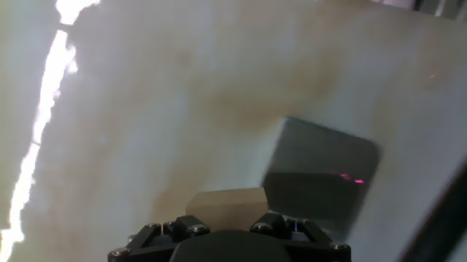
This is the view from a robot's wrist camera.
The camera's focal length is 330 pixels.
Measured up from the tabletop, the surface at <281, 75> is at 0.0 in.
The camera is 13.5 in above the tabletop.
